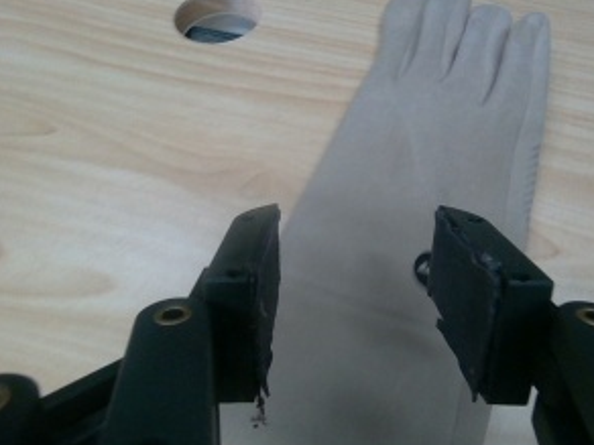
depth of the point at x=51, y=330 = 163 mm
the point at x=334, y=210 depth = 170 mm
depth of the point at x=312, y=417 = 135 mm
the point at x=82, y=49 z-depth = 243 mm
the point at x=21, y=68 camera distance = 238 mm
